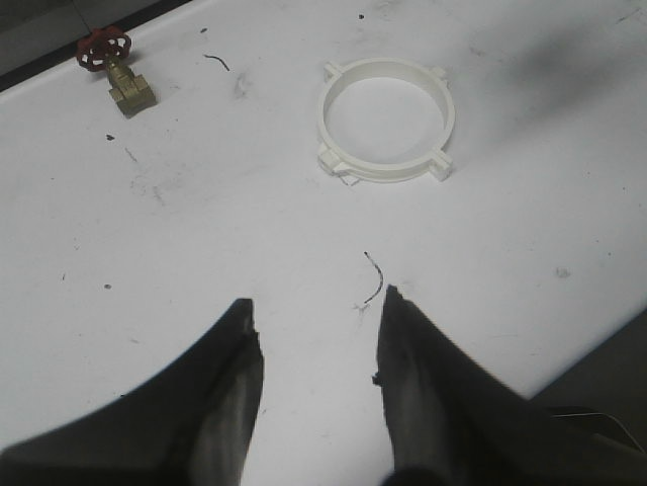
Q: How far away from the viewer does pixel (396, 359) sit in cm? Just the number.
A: 10.8
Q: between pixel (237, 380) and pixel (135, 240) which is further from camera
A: pixel (135, 240)
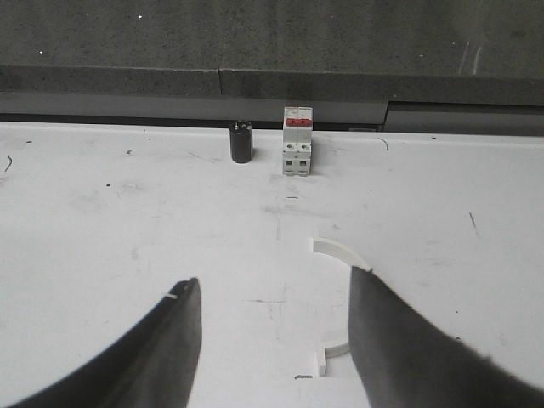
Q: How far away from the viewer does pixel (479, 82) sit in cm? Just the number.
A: 51.7
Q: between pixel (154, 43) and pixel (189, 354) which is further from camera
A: pixel (154, 43)
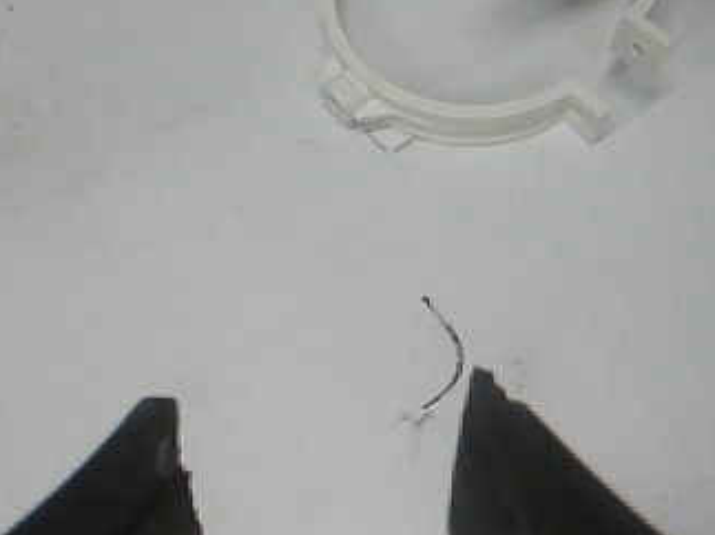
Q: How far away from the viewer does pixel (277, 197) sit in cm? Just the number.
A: 41.1
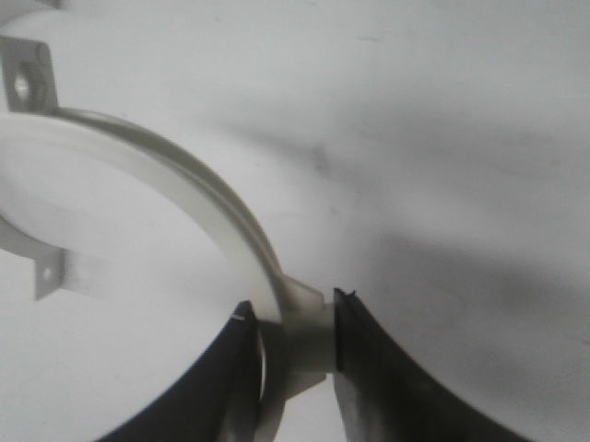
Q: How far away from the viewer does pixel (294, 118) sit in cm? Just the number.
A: 20.5
